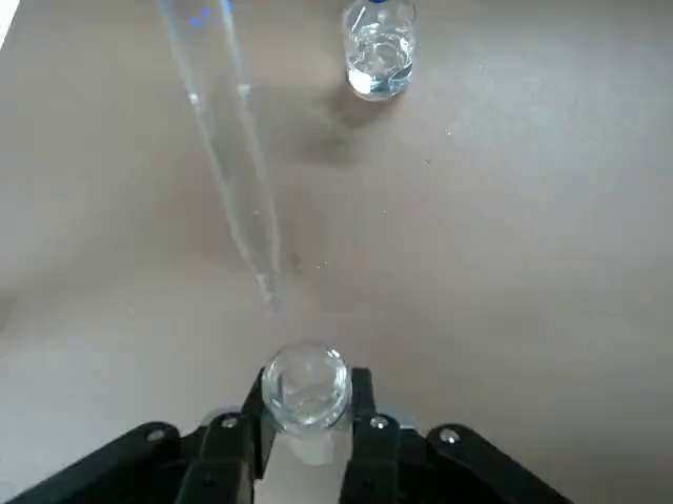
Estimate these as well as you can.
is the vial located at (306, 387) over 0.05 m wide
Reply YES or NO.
NO
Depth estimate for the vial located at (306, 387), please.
Approx. 129 mm
